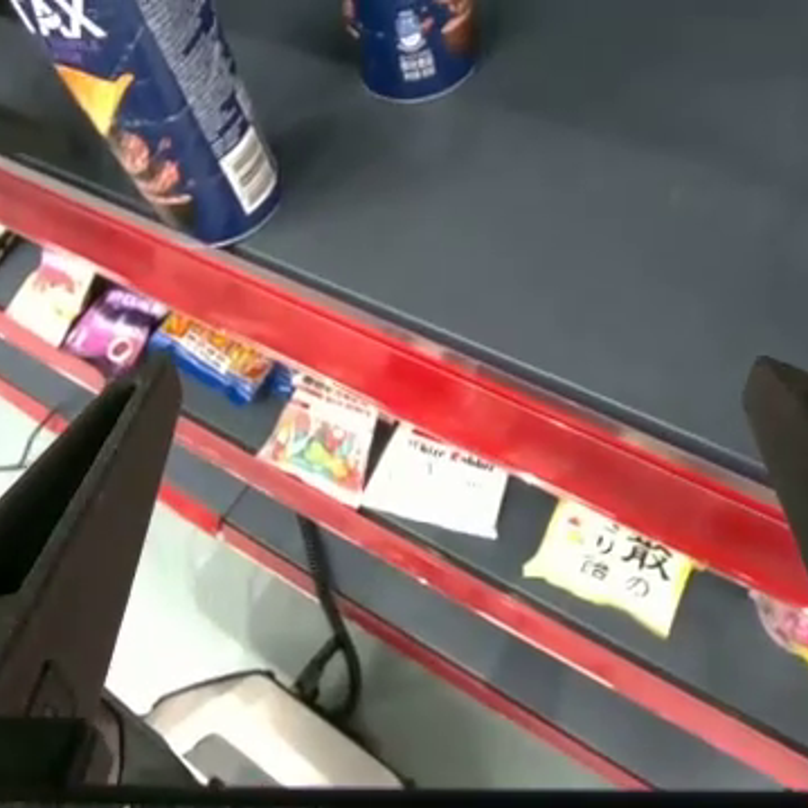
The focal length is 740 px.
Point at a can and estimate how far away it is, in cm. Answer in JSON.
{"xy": [142, 57], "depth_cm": 25.5}
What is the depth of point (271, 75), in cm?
41.6
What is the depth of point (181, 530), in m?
1.297
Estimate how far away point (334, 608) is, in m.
1.108
